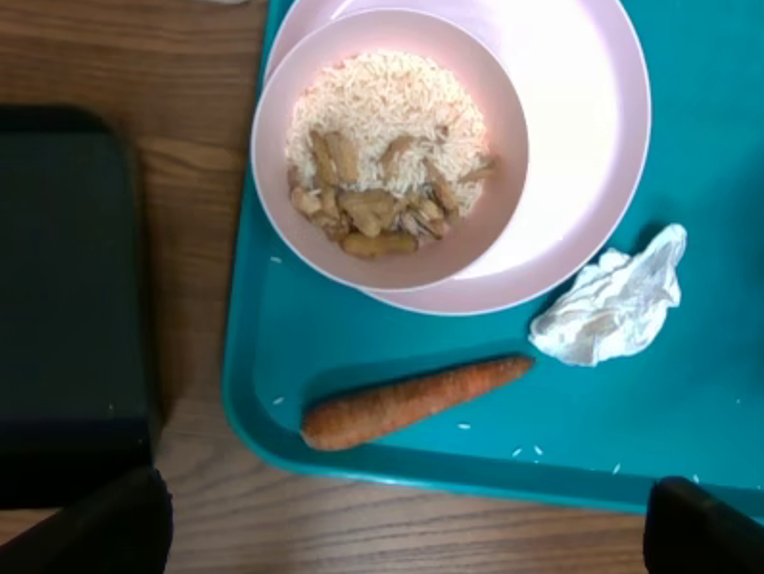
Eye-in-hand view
Which is the smaller object in reality, the white tissue or the wide pale pink bowl at 377,29?
[1] the white tissue
[2] the wide pale pink bowl

[1]

In this photo, with respect to the carrot, does the white tissue appear left or right?
[1] right
[2] left

[1]

in the photo, does the white tissue have to go down or up to get to the wide pale pink bowl at 377,29?
[1] down
[2] up

[2]

Across the image, toward the white tissue, which way does the wide pale pink bowl at 377,29 need to go? Left or right?
[1] right
[2] left

[1]

Which is it in the photo: is the carrot up or down from the white tissue?
[1] up
[2] down

[2]

